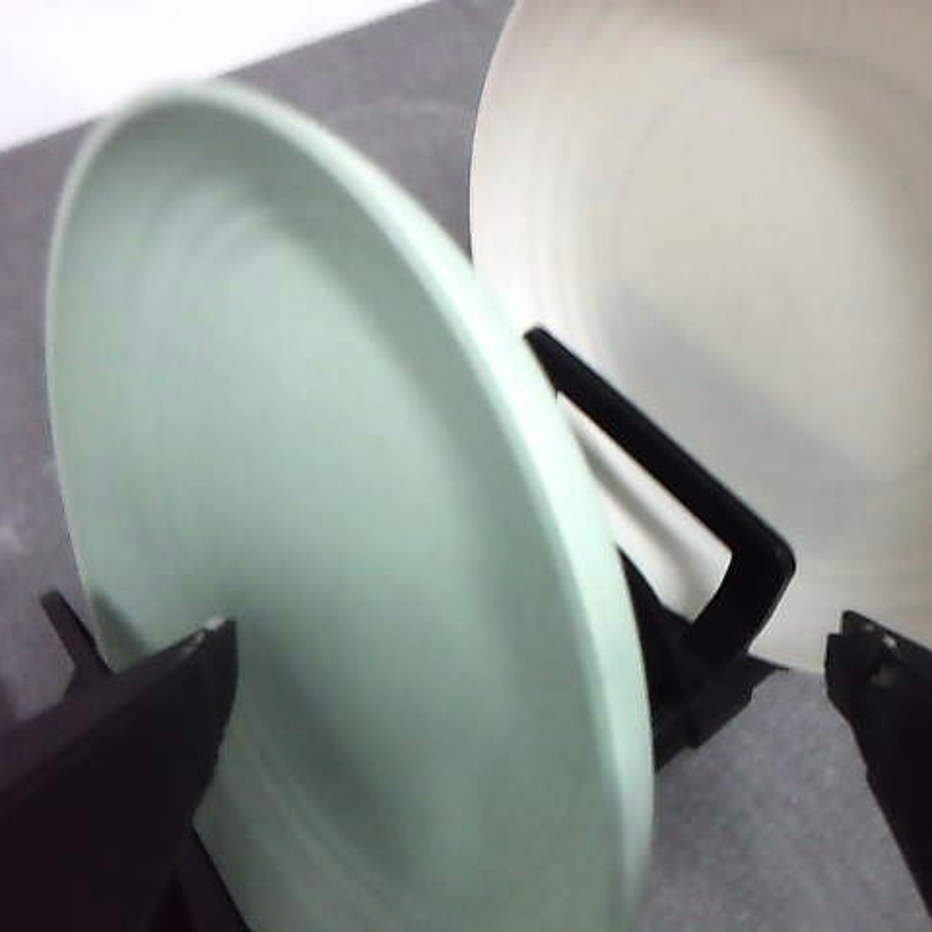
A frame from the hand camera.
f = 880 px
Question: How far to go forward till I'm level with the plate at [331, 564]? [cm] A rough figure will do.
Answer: 6 cm

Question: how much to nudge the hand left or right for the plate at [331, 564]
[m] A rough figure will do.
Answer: 0.05 m to the left

